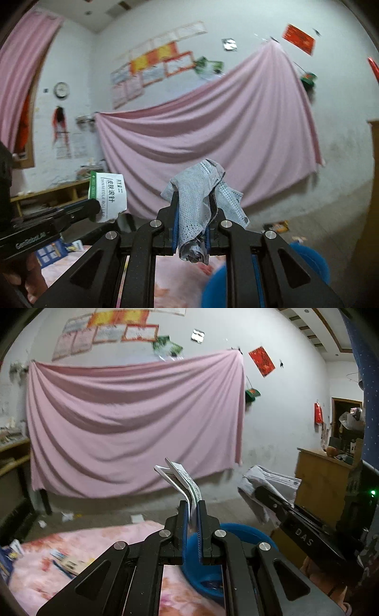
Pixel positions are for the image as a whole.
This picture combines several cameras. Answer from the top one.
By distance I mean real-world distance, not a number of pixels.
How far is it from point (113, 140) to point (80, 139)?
47.9 cm

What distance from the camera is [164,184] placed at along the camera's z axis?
3.629ft

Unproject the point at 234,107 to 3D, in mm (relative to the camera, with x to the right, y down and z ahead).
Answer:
(323, -365, 948)

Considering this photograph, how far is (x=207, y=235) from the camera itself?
7.8 cm

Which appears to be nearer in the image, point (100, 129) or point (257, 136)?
point (257, 136)

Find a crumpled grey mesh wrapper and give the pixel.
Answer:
[204,201]

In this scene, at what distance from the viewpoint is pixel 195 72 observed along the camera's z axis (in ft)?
3.426

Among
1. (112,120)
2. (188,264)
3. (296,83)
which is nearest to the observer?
(188,264)

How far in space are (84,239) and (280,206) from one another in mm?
1773

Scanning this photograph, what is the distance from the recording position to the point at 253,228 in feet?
3.281

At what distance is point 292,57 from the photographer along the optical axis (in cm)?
76.9

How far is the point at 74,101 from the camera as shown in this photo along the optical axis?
1.181m

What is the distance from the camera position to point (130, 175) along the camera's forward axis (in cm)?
117.1

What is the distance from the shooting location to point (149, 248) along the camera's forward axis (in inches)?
2.37

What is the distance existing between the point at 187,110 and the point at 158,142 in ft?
1.112

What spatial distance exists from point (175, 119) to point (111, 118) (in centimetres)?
66.8

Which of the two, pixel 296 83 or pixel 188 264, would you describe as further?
pixel 296 83

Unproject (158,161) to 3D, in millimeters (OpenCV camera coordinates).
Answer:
(-231, 28, 1145)
